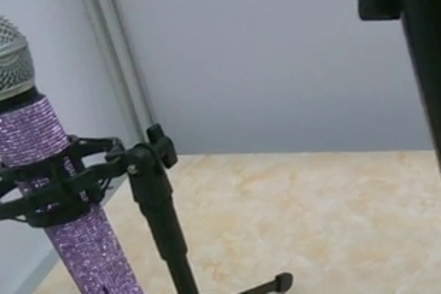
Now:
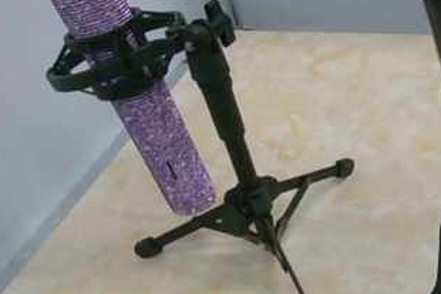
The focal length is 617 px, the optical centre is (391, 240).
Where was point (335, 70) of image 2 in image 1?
[264, 188]
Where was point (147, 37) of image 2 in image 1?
[84, 163]
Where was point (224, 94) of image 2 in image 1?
[166, 214]
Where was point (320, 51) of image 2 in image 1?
[248, 171]
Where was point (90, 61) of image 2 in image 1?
[23, 189]
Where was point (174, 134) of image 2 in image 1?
[111, 257]
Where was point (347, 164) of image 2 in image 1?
[286, 277]
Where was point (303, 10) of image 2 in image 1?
[227, 134]
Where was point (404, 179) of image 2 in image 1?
[344, 289]
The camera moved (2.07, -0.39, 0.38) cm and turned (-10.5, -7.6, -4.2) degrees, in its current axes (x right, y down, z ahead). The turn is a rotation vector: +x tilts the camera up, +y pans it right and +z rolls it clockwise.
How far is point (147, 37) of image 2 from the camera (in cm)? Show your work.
Match in image 1: (84, 163)
Lens distortion: small
With the camera's turn undone = (84, 163) rotated by (10.5, 7.6, 4.2) degrees = (180, 32)
Parallax in x = 180 − 147 = 33 px
Pixels from centre = 180 − 391 = -211 px
Depth = (focal length × move right − pixels from centre × move ahead) / parallax = (617 × 2.07 − (-211) × 0.38) / 33 = (1277.19 − (-80.18)) / 33 = 1357.37 / 33 = 41.1 cm
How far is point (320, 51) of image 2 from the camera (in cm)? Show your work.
Match in image 1: (248, 171)
Lens distortion: small
With the camera's turn undone = (248, 171) rotated by (10.5, 7.6, 4.2) degrees = (338, 48)
Parallax in x = 338 − 320 = 18 px
Pixels from centre = 338 − 391 = -53 px
Depth = (focal length × move right − pixels from centre × move ahead) / parallax = (617 × 2.07 − (-53) × 0.38) / 18 = (1277.19 − (-20.14)) / 18 = 1297.33 / 18 = 72.1 cm
